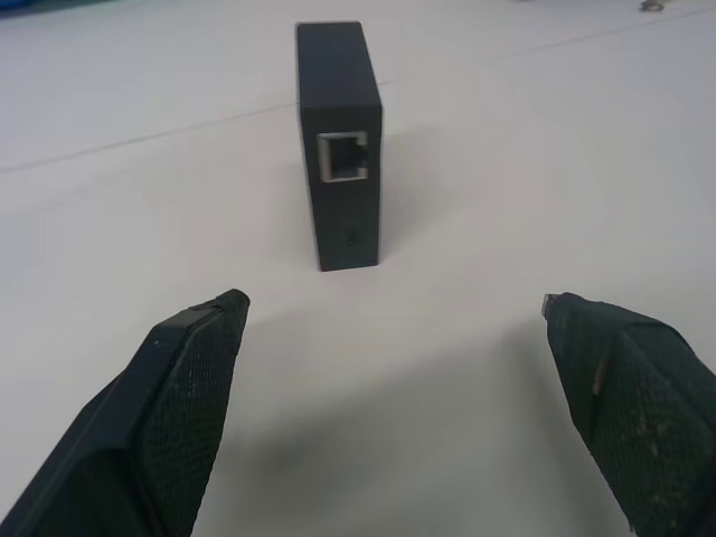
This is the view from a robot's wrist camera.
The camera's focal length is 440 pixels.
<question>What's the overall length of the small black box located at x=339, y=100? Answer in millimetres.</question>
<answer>Taking its longest dimension, the small black box located at x=339, y=100 measures about 74 mm.</answer>
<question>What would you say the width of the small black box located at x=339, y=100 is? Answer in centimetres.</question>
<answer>The width of the small black box located at x=339, y=100 is 1.9 cm.</answer>
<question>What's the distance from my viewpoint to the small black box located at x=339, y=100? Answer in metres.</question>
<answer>The small black box located at x=339, y=100 lies at roughly 0.104 m from the camera.</answer>
